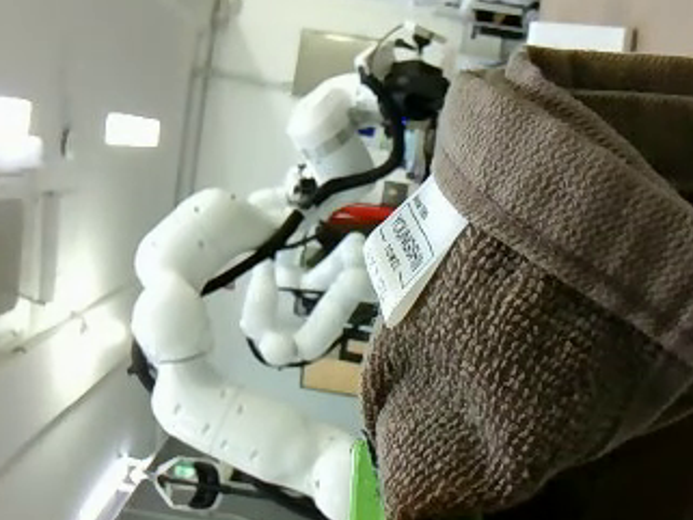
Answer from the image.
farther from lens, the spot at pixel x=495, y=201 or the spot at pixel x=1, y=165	spot at pixel x=1, y=165
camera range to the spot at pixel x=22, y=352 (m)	3.49
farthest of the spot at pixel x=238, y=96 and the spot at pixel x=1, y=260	spot at pixel x=238, y=96
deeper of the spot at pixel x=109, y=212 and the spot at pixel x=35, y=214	spot at pixel x=109, y=212
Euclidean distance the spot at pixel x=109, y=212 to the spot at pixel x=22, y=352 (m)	1.22
